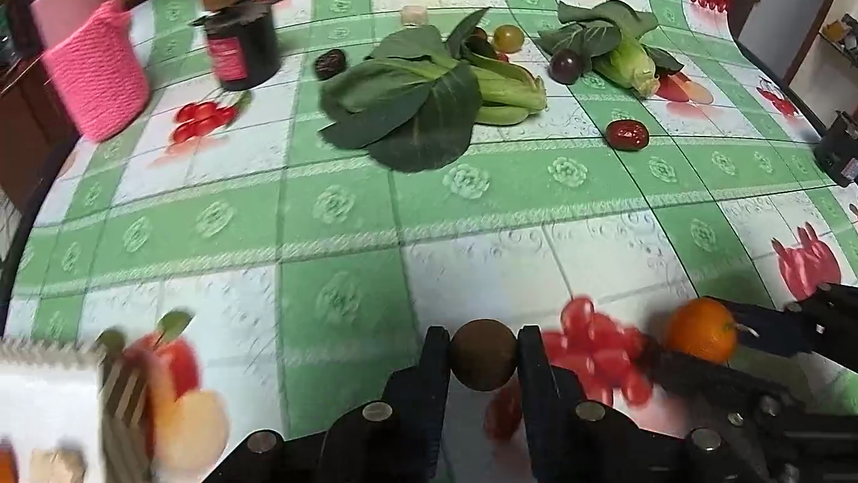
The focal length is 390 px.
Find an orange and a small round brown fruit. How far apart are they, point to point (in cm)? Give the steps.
Orange: pixel (700, 329), depth: about 12.2 cm
Small round brown fruit: pixel (485, 348), depth: about 10.9 cm
Gap across the image: about 7.9 cm
Depth gap = 12.2 - 10.9 = 1.3 cm
Total distance = sqrt(gap across the image^2 + depth gap^2) = sqrt(7.9^2 + 1.3^2) = 8.0 cm
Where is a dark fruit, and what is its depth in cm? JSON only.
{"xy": [331, 62], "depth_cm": 23.6}
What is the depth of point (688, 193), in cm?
21.6
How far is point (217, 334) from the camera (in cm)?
13.4
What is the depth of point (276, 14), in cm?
29.5
